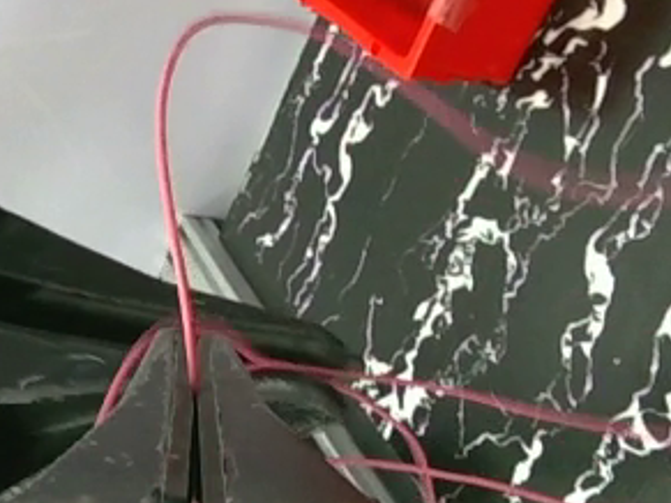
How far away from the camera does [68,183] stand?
747mm

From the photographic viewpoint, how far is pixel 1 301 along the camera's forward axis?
0.613 ft

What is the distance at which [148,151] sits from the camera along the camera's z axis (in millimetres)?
766

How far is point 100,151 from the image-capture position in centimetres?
74.3

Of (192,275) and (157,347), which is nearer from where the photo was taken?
(157,347)

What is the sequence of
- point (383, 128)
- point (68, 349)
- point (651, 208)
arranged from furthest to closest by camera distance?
point (383, 128), point (651, 208), point (68, 349)

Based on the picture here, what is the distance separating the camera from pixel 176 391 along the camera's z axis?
12.0cm

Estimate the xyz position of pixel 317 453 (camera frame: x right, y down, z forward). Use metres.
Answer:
(-0.002, 0.021, 0.093)

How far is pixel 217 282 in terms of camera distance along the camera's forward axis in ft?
2.51

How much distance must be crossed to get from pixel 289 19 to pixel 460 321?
29.9 centimetres

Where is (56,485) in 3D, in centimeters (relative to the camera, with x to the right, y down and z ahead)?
(-2.6, 2.2, 8.2)

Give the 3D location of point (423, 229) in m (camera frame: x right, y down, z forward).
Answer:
(0.052, -0.014, 0.575)

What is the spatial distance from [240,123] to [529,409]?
0.37 m

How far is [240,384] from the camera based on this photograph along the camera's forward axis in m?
0.12

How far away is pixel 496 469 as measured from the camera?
0.51m

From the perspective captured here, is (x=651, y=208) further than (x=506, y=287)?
No

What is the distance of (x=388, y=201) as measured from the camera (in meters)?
0.60

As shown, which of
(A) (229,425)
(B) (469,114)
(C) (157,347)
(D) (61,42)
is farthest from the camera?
(D) (61,42)

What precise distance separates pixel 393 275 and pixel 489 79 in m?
0.14

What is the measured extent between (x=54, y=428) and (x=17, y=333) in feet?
0.07

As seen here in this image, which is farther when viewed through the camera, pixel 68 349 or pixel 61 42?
pixel 61 42

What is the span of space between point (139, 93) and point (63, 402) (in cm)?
58.2

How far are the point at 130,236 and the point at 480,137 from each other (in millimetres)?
384
